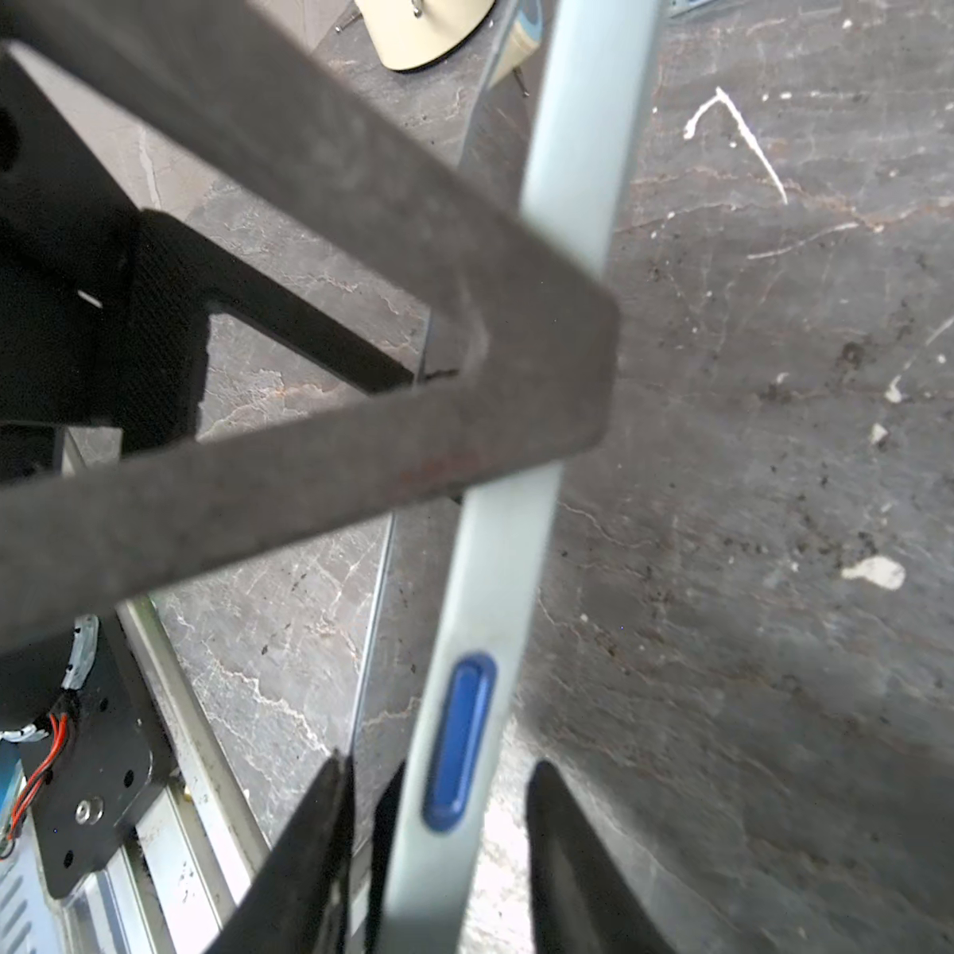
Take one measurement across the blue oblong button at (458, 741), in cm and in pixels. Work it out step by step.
Physical size ≈ 2.1 cm
Endpoints: (438, 831), (479, 652)
Apparent size = √((479 - 438)² + (831 - 652)²) = 184 px
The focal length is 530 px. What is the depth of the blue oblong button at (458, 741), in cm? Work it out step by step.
Depth = focal length · physical size / apparent size = 530 · 2.1 / 184 = 6.0 cm
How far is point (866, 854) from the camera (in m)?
0.12
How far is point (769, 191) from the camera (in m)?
0.20
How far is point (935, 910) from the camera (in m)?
0.12
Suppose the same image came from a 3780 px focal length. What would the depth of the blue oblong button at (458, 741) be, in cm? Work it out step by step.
Depth = focal length · physical size / apparent size = 3780 · 2.1 / 184 = 43.1 cm
